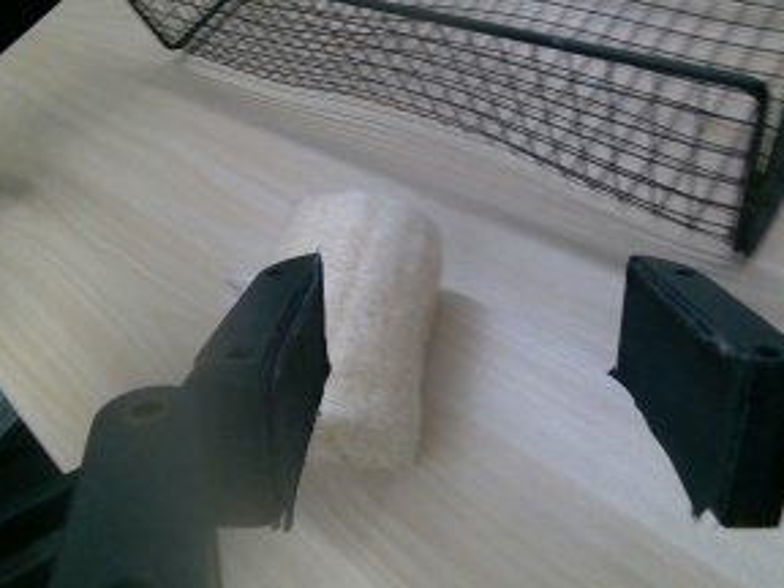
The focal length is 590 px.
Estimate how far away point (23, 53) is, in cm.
49.3
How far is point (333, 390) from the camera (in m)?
0.161
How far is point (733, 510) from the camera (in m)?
0.074
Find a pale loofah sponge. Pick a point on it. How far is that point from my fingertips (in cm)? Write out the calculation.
Where the fingertips would meet: pixel (467, 295), depth ≈ 11.2 cm
Pale loofah sponge: pixel (371, 235), depth ≈ 18.6 cm
Forward = object depth - fingertip depth = 18.6 - 11.2 = 7.4 cm
Right of the fingertips ≈ -2.4 cm
Down from the fingertips ≈ -1.4 cm
Straight-line distance = sqrt(forward^2 + right^2 + down^2) = sqrt(7.4^2 + (-2.4)^2 + (-1.4)^2) = 7.9 cm
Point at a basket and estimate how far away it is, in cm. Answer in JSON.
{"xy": [643, 58], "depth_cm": 15.4}
